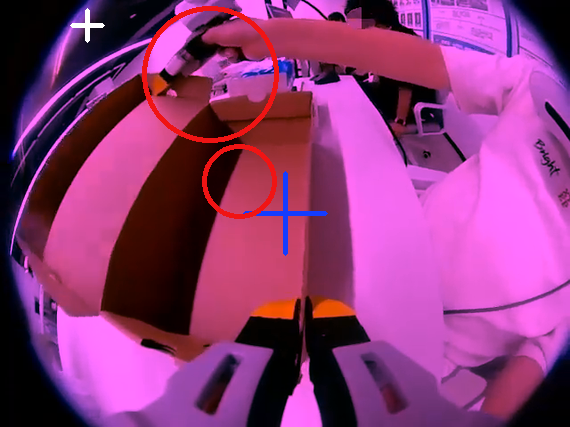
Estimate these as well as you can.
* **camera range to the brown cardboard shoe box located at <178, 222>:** 17.9 cm
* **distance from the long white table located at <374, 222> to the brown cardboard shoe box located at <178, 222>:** 21.8 cm
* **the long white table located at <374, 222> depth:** 19.3 cm
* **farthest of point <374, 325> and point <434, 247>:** point <434, 247>
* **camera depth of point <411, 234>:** 17.7 cm
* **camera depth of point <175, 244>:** 17.1 cm
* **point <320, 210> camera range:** 21.2 cm
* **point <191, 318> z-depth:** 15.0 cm
